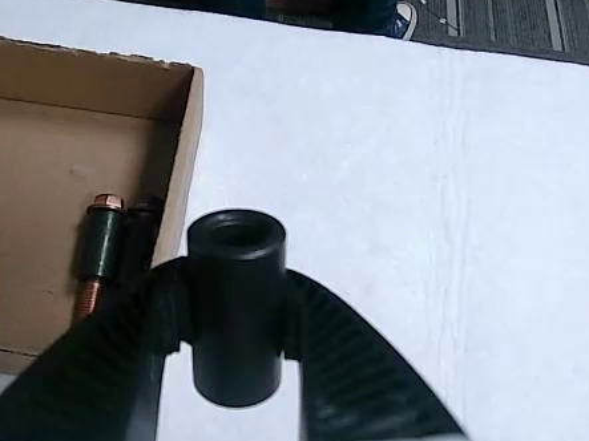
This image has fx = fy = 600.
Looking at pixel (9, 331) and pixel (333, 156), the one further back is pixel (333, 156).
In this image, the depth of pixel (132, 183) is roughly 32.2 cm.
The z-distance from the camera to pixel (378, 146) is 34.9 cm.
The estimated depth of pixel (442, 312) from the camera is 30.9 cm.
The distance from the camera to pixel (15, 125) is 33.0 cm.
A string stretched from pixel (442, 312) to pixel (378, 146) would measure 10.1 cm.
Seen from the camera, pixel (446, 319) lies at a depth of 30.8 cm.
